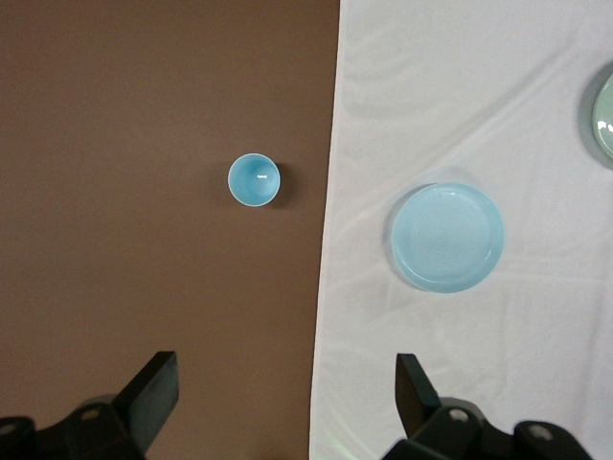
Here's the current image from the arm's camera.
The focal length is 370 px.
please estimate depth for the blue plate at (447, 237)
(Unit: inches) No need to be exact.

approximately 24 inches

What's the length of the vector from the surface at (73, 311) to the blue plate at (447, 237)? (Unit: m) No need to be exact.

approximately 0.67 meters

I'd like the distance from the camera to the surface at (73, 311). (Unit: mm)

approximately 661 millimeters

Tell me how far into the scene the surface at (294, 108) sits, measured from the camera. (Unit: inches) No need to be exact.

approximately 24 inches

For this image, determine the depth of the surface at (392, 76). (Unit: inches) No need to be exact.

approximately 23 inches

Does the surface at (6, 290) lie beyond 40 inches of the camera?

no

